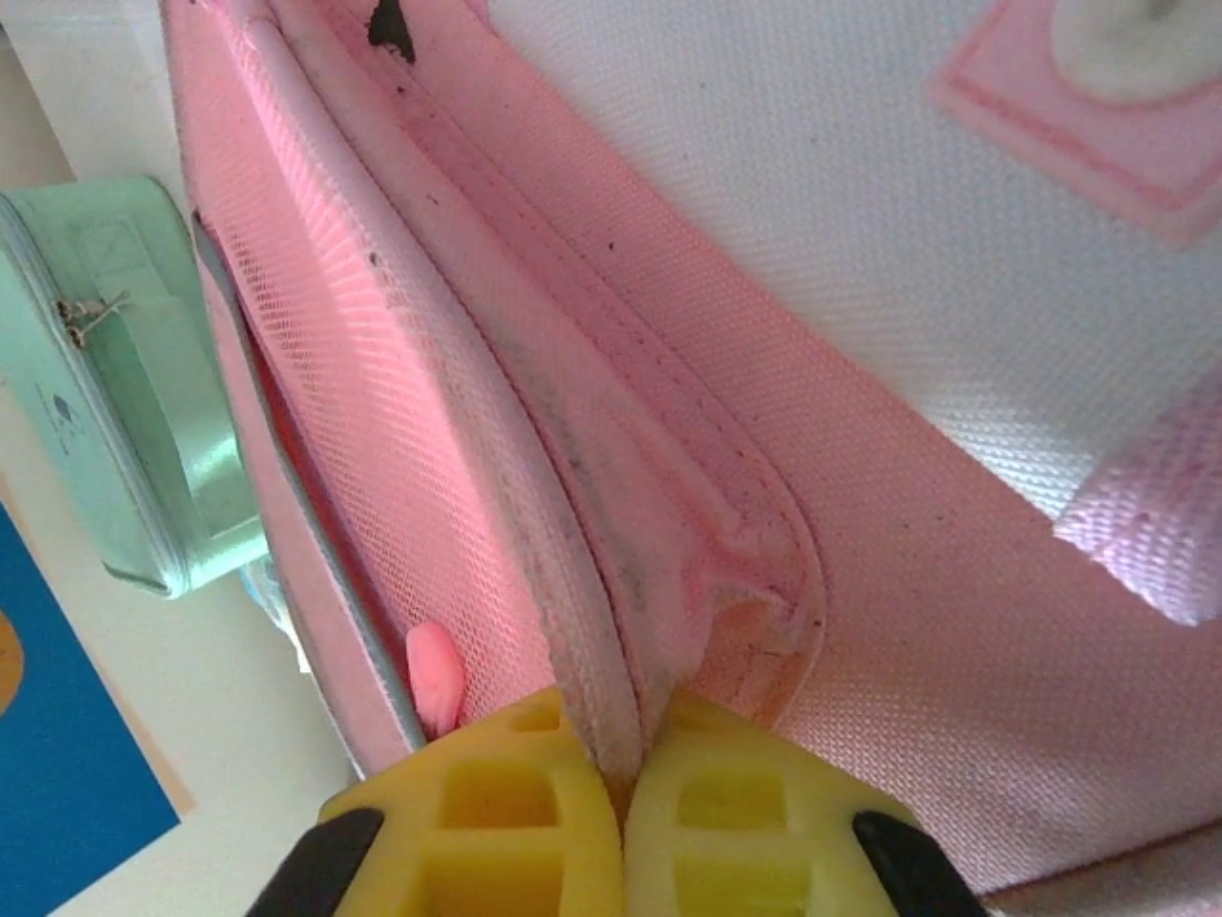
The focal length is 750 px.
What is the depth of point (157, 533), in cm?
43.5
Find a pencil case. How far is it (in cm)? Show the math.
Position in the image: (107, 363)
Endpoints: (65, 186), (168, 597)
Span in the image = √((168 - 65)² + (597 - 186)²) = 424 px
Actual span ≈ 24.8 cm
Depth = focal length · actual span / span in the image = 750 · 24.8 / 424 = 43.9 cm
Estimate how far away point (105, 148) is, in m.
0.486
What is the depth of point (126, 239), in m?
0.425
